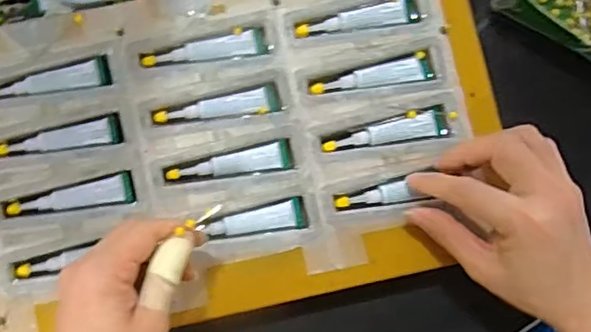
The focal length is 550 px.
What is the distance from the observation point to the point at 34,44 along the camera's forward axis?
1.198 ft

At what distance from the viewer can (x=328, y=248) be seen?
1.246 feet

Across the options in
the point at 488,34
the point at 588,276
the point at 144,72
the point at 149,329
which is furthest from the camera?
the point at 488,34

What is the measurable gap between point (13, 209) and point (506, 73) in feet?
1.290

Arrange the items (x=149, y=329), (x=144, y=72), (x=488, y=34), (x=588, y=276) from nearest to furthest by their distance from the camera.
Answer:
1. (x=149, y=329)
2. (x=588, y=276)
3. (x=144, y=72)
4. (x=488, y=34)

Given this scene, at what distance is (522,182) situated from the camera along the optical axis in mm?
341

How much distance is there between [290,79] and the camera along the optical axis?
0.395 meters

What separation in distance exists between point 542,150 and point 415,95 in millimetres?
92

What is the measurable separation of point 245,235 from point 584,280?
202 mm

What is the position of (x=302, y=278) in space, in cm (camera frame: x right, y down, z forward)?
(0.3, 7.7, 37.3)

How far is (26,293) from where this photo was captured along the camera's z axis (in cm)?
34.3

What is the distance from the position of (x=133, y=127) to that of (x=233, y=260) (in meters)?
0.114

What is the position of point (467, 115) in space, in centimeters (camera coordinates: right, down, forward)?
(11.8, -3.4, 41.2)

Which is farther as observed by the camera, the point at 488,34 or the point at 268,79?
the point at 488,34

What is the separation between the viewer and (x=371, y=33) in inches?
16.23

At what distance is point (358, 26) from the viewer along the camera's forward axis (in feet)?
1.354

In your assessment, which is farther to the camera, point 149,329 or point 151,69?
point 151,69

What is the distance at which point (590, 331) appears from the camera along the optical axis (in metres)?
0.343

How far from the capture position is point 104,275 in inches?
10.52

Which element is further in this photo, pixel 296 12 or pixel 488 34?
pixel 488 34

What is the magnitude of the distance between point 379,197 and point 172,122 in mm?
153

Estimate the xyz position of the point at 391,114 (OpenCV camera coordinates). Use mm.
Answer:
(65, -35, 403)

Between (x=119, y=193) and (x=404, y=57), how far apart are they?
22.5 centimetres
